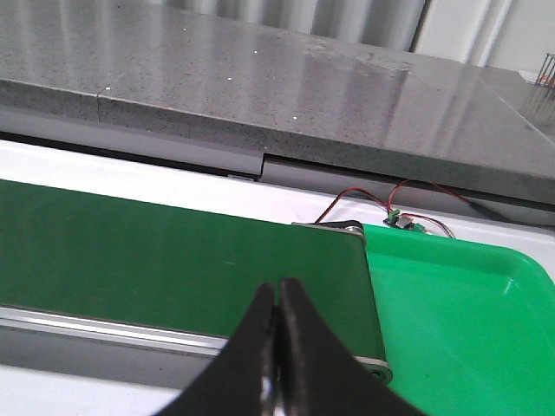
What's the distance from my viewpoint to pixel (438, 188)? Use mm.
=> 626
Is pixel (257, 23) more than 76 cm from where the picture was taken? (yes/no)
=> yes
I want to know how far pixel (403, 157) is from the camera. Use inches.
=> 23.0
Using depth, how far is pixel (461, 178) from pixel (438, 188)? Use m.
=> 0.038
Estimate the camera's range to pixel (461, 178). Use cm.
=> 59.7
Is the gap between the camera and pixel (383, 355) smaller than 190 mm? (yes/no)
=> no
